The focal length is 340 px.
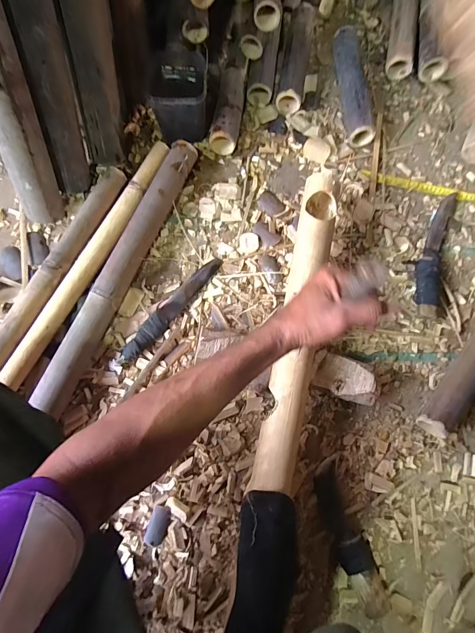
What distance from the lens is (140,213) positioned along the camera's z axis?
638 millimetres

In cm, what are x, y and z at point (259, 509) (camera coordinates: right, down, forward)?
(3.2, 27.9, 48.3)

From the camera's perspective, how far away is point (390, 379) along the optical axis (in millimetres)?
645

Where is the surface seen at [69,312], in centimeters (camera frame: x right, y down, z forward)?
(-30.8, -0.6, 61.6)

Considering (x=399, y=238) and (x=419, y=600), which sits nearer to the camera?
(x=419, y=600)

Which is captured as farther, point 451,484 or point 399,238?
point 399,238

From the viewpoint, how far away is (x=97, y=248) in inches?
24.90

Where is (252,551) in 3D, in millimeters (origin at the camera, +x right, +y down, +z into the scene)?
(21, 320, 455)

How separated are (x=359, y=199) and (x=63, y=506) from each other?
0.720m

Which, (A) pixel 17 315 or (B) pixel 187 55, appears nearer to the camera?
(A) pixel 17 315

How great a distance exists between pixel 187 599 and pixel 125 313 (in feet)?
1.612

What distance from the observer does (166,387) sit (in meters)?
0.332

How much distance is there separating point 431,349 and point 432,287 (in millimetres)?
121

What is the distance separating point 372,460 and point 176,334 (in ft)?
1.399

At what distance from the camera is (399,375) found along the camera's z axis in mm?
648

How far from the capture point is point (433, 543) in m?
0.581

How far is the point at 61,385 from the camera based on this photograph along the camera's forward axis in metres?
0.559

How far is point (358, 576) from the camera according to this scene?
21.02 inches

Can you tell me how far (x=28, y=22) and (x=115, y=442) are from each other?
57.5 cm

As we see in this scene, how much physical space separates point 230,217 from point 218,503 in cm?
54.2

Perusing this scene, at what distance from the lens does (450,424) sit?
0.578 m

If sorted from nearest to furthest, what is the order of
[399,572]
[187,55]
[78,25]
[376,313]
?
[376,313]
[78,25]
[399,572]
[187,55]

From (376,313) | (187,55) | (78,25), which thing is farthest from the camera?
(187,55)
